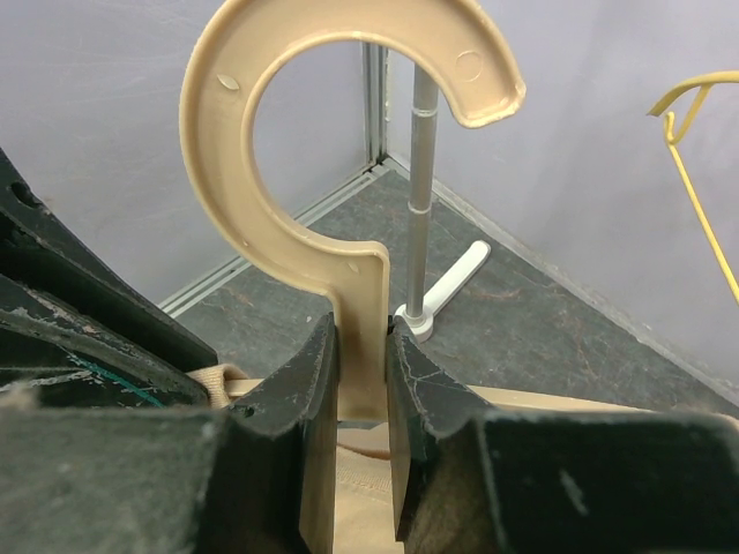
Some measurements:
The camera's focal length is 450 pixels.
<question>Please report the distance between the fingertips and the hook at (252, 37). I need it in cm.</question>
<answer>9.0 cm</answer>
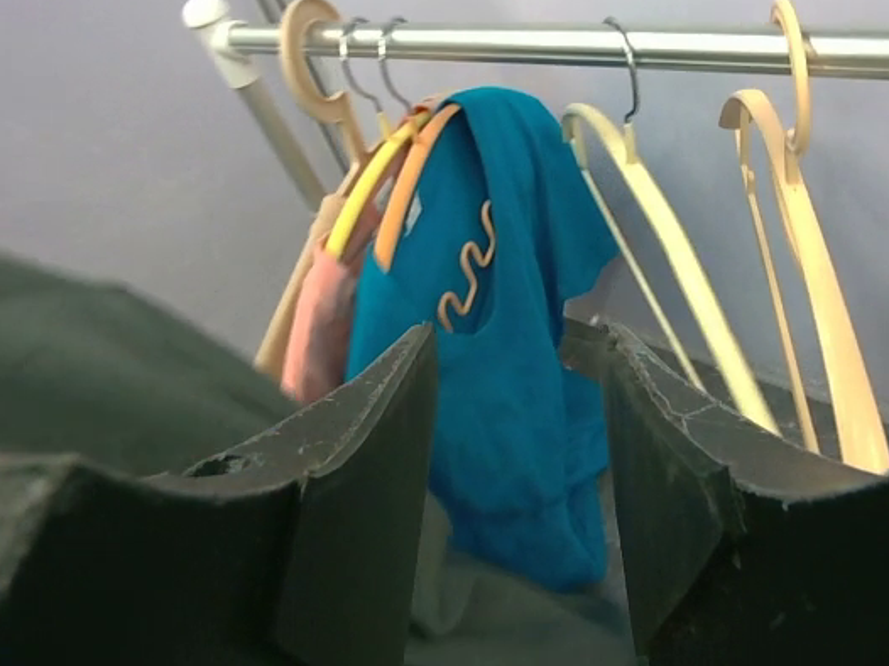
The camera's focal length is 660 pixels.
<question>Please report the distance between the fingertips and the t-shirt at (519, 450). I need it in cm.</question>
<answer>43.8 cm</answer>
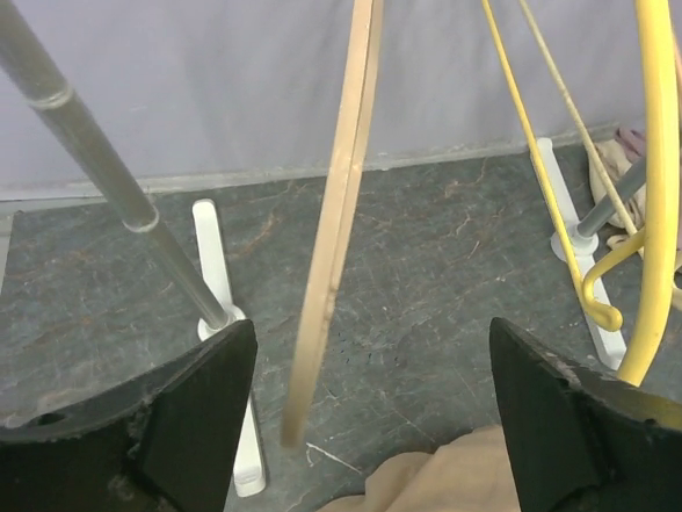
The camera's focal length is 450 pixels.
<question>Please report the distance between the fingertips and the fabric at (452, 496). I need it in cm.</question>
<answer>26.6 cm</answer>
